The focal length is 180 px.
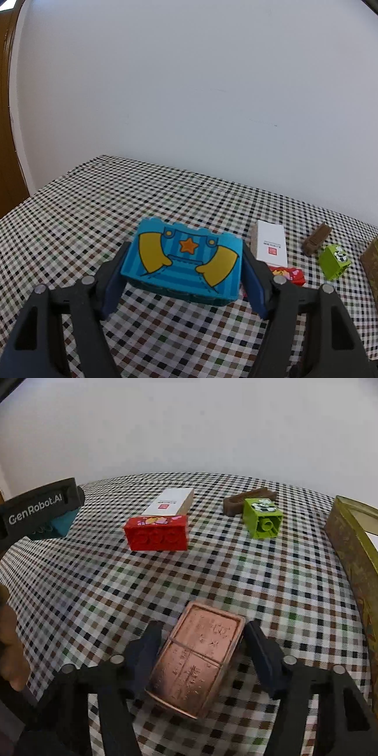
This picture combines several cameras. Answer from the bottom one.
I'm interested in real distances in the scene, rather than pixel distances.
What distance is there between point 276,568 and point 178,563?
9.4 centimetres

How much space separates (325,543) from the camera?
173mm

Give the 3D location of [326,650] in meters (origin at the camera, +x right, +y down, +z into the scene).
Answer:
(0.106, 0.064, 0.098)

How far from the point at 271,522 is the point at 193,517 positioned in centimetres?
9.7

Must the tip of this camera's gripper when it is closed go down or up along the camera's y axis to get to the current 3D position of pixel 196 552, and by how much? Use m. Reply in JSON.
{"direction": "up", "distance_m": 0.056}

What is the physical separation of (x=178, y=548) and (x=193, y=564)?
2.5 cm

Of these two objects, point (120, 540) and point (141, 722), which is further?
point (120, 540)

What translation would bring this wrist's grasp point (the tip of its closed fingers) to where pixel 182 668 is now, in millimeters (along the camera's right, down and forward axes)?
(-14, 19, -33)

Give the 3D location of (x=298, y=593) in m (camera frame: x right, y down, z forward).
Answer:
(0.096, 0.023, 0.136)

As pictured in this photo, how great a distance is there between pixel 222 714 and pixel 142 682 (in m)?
0.06

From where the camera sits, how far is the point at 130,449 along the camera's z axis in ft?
1.14

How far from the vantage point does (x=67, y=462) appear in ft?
1.35

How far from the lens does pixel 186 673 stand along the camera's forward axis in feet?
0.30

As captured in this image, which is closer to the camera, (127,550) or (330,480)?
(127,550)

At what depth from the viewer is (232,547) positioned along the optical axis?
0.591 feet

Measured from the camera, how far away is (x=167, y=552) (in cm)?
18.3

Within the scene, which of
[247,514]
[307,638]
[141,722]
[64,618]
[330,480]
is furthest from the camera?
[330,480]

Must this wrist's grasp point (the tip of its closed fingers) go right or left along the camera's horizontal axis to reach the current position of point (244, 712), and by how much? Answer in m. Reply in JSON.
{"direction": "right", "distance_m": 0.024}

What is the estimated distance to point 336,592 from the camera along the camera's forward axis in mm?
129

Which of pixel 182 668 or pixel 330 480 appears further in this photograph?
pixel 330 480

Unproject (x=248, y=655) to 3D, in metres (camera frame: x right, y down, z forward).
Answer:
(0.041, 0.061, 0.109)

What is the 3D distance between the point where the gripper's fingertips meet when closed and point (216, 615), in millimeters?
16

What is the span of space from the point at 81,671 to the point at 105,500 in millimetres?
316

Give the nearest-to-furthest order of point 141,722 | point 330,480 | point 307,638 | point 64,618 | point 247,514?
point 141,722, point 307,638, point 64,618, point 247,514, point 330,480

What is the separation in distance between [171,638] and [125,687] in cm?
5.1

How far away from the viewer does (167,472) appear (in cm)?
36.8

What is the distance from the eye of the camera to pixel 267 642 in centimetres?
8.6
